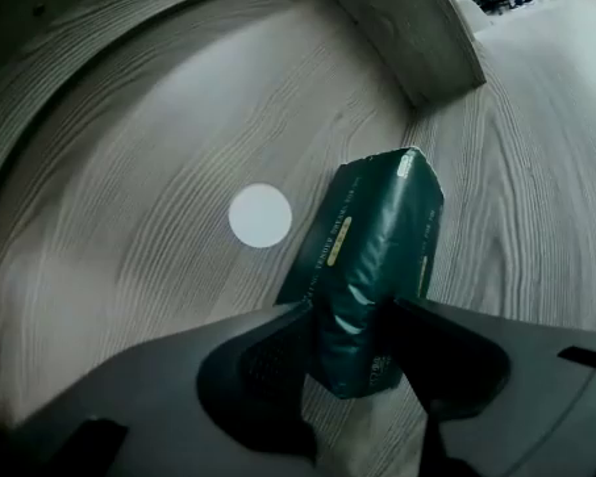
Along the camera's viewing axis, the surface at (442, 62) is sixteen centimetres out.
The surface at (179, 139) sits twelve centimetres from the camera.
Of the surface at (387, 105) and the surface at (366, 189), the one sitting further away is the surface at (387, 105).
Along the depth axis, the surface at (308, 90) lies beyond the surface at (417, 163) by six centimetres.
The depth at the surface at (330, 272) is eleven centimetres.
